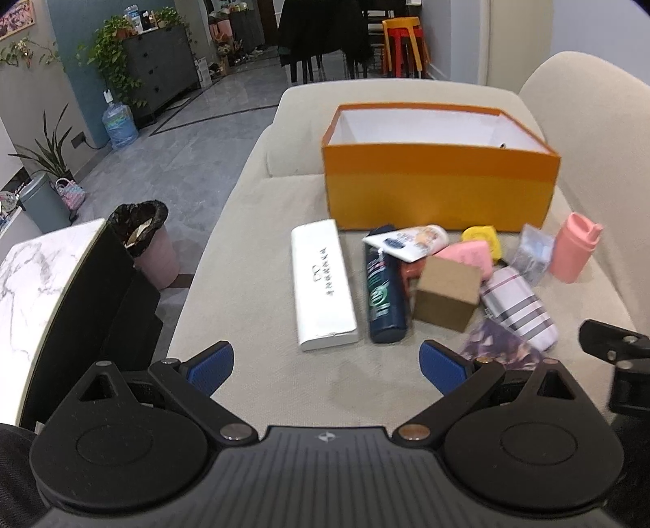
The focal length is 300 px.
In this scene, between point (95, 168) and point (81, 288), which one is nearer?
point (81, 288)

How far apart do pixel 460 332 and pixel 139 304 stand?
711 mm

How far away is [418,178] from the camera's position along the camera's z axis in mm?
312

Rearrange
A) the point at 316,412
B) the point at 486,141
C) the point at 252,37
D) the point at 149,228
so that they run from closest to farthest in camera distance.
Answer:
the point at 316,412
the point at 486,141
the point at 149,228
the point at 252,37

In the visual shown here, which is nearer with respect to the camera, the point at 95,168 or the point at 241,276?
the point at 241,276

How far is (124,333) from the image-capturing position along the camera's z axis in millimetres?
591

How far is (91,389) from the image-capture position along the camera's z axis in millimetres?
67

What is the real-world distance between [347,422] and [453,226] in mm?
257

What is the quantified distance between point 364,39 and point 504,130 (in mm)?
1874

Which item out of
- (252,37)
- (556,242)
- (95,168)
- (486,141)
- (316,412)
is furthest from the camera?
(252,37)

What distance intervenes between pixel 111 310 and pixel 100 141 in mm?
2335

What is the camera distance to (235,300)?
34.8cm

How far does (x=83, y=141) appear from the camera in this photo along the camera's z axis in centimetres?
171.8

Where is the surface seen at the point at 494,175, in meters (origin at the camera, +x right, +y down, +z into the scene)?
(0.188, -0.108, 0.292)

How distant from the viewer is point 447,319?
27.0cm

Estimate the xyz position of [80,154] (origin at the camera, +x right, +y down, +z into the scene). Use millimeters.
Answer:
(-2001, -955, 1719)

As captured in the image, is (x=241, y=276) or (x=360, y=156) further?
(x=241, y=276)

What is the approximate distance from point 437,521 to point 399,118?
0.52 m

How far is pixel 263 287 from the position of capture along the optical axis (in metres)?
0.35

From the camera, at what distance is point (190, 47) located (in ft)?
8.17

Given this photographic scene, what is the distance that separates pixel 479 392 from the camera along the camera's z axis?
73mm

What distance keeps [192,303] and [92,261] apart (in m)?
0.35

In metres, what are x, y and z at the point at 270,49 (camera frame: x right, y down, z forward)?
(-0.923, -3.650, 3.953)
